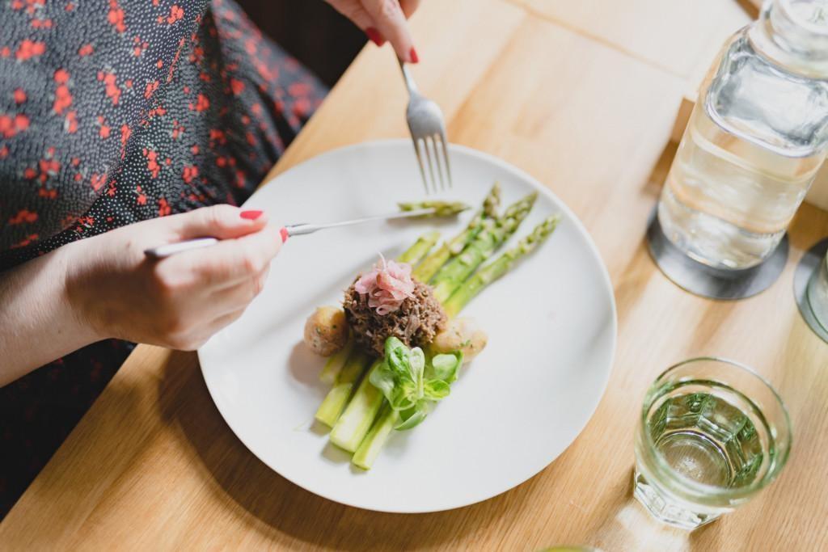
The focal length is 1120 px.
[INFO] the asparagus spear at (453,309) length estimate: 21.1 cm.
[INFO] breadth of the white plate: 25.5 cm.
[INFO] the silver fork measured width: 2.3 cm.
[INFO] width across the drinking glass at (707,440): 9.1 cm.
